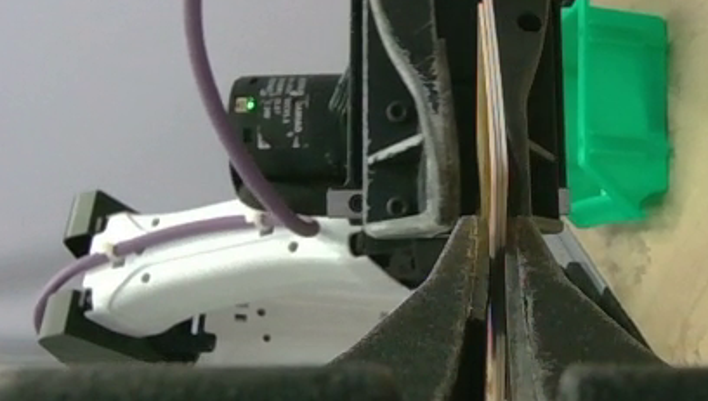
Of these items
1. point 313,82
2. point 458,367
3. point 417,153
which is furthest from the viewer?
point 313,82

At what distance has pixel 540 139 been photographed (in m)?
0.235

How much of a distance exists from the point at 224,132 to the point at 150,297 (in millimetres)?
167

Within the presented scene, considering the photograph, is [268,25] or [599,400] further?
[268,25]

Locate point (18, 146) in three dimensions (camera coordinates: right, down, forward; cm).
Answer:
(-33.4, -5.7, 84.2)

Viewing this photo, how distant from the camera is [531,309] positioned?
9.2cm

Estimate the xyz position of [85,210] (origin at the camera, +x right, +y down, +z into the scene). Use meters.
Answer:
(-0.157, 0.005, 0.493)

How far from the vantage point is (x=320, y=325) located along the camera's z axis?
0.539 metres

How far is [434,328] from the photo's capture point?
88mm

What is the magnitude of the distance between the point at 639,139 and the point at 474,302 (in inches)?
20.01

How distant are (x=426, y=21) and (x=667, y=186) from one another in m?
0.417

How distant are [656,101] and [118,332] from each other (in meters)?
0.416

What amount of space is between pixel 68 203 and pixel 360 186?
2.244ft

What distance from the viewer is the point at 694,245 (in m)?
0.524

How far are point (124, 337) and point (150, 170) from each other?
1.307 ft

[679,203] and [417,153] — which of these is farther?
[679,203]

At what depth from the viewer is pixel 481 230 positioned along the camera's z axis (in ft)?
0.431

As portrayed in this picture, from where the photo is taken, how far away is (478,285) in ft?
0.339

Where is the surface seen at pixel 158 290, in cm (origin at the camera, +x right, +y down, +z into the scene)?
(-10.5, 4.9, 45.0)

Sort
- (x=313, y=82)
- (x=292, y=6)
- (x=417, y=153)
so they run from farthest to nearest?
(x=292, y=6), (x=313, y=82), (x=417, y=153)

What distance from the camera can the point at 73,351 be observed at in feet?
1.588

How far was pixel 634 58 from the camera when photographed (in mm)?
569
